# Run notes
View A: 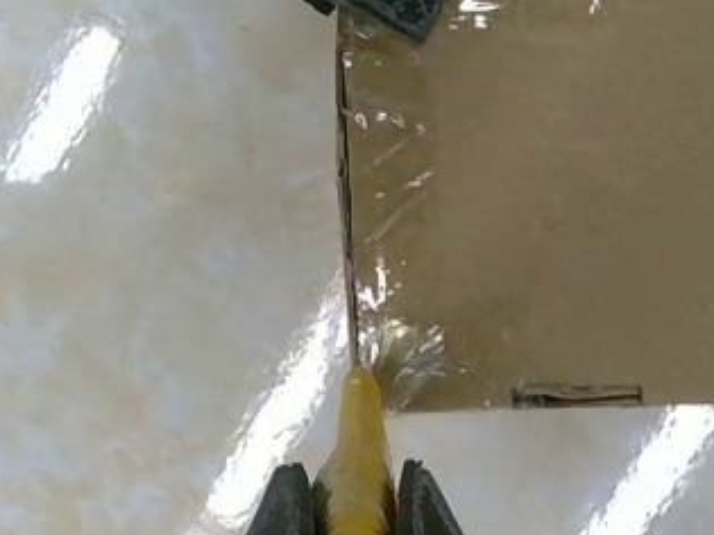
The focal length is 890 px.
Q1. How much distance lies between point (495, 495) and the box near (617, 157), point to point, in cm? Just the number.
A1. 11.4

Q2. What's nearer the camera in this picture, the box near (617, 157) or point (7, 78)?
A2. box near (617, 157)

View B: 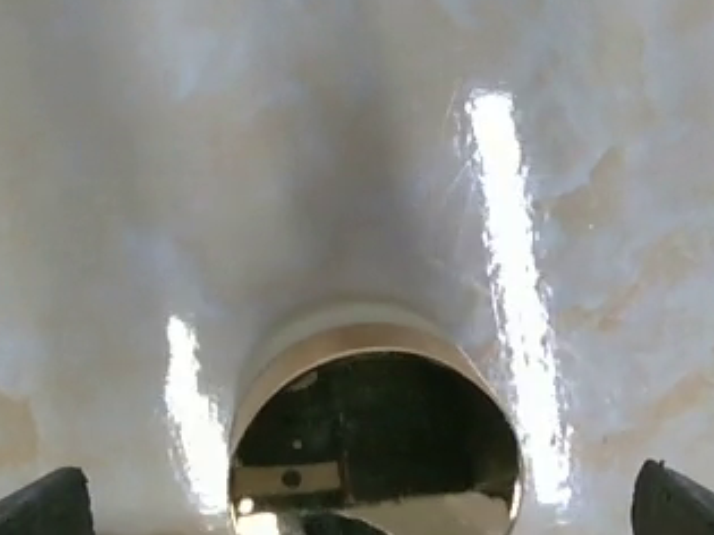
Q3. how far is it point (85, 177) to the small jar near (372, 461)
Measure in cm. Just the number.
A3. 8.7

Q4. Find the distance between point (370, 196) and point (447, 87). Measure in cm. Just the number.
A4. 2.8

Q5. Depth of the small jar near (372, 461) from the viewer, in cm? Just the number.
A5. 15.8

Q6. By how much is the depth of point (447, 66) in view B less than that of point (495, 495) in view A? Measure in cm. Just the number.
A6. 7.0

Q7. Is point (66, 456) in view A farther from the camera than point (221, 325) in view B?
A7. Yes.

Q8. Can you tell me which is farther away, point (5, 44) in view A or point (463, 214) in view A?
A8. point (5, 44) in view A

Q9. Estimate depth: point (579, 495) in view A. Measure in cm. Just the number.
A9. 26.1

